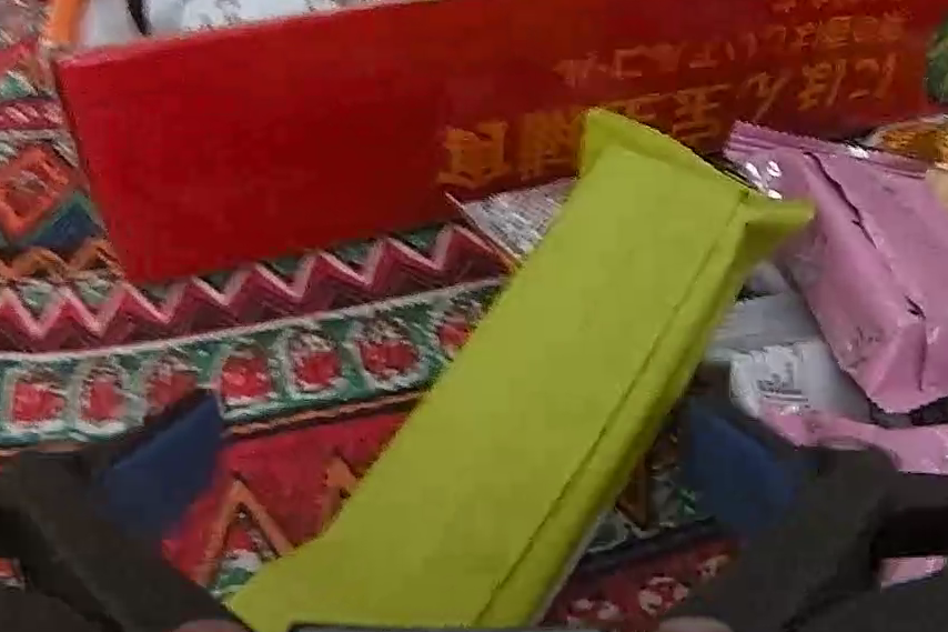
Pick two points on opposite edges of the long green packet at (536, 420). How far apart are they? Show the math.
Physical size ≈ 3.7 cm
Edge pixels: (452, 359), (624, 485)
Apparent size = √((624 - 452)² + (485 - 359)²) = 213 px
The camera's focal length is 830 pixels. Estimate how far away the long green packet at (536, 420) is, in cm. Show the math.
Distance = focal length · physical size / apparent size = 830 · 3.7 / 213 = 14.4 cm
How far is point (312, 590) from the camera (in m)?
0.122
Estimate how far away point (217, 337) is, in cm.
19.4
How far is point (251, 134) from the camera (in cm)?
18.4
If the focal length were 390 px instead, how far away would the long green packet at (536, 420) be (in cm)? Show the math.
Distance = focal length · physical size / apparent size = 390 · 3.7 / 213 = 6.8 cm
